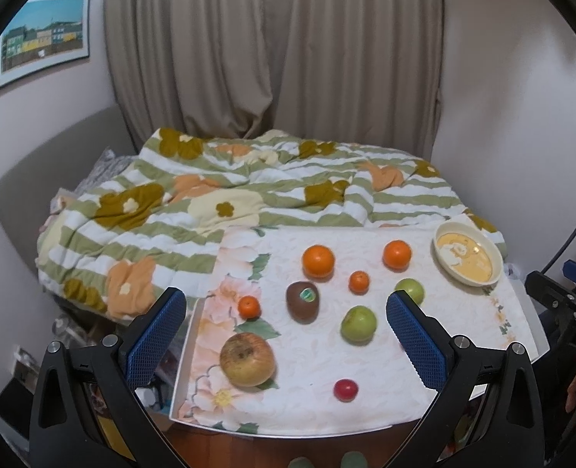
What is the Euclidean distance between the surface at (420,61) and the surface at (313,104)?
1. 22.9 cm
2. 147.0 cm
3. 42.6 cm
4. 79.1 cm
4. 79.1 cm

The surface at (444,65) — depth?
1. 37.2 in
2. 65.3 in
1. 37.2 in

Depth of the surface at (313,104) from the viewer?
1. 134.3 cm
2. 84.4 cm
1. 134.3 cm

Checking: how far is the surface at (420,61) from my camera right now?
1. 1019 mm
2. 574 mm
1. 1019 mm

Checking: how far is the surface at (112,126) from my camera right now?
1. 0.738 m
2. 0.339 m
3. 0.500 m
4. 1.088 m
4. 1.088 m

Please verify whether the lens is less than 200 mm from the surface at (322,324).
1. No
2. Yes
1. No

